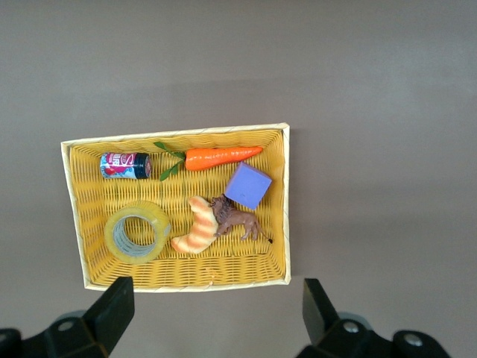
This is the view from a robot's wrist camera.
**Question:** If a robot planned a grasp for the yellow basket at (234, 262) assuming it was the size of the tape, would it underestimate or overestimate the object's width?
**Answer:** underestimate

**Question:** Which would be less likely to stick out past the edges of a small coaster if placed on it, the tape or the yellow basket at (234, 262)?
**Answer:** the tape

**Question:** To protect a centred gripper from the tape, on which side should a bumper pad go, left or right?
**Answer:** left

